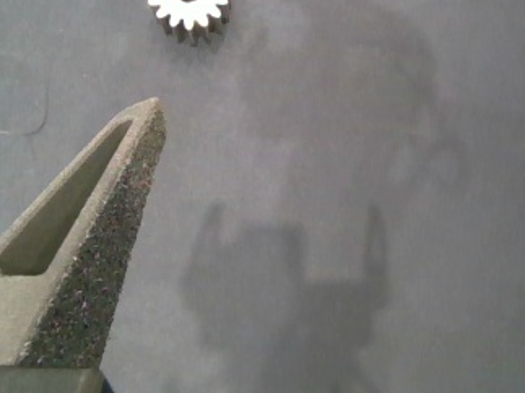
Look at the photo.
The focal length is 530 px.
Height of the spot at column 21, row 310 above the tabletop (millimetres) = 274
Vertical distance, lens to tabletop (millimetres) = 352
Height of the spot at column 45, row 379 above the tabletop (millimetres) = 283
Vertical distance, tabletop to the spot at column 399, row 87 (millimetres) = 0
